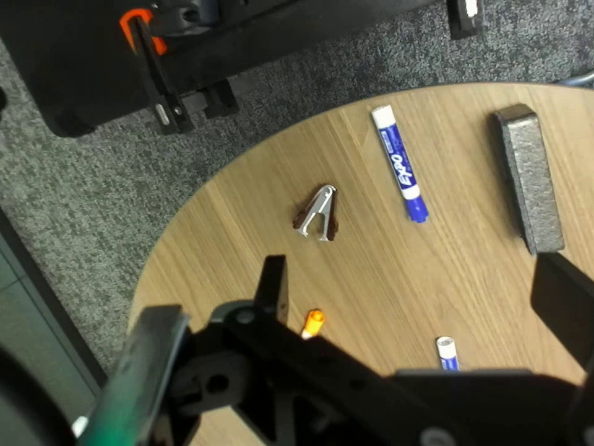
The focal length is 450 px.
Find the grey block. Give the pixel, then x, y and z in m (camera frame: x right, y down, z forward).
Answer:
(535, 180), at (0.198, -0.035, 0.363)

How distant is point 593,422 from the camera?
68 millimetres

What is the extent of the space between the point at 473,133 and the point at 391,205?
107mm

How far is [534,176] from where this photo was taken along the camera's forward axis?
362 millimetres

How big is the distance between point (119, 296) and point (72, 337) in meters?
0.298

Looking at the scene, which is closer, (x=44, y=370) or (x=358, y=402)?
(x=358, y=402)

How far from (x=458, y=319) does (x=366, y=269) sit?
0.380ft

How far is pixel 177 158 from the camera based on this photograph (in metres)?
1.435

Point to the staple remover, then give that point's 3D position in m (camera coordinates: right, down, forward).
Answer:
(318, 208), at (0.023, -0.015, 0.475)

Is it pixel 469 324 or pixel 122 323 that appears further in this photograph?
pixel 122 323

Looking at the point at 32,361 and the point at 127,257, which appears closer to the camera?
the point at 127,257

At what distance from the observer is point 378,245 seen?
1.591 feet

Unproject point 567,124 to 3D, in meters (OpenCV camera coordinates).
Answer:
(0.240, -0.087, 0.386)

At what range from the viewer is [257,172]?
0.495 metres

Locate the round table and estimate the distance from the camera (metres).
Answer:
[474, 291], 0.471 metres

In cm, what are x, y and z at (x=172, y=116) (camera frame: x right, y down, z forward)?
(-11.1, -9.6, 42.0)

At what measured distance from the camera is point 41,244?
1754 millimetres

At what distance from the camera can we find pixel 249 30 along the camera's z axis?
415 millimetres

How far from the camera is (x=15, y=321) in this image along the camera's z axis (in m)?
1.820

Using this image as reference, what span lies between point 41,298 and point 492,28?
177.6cm
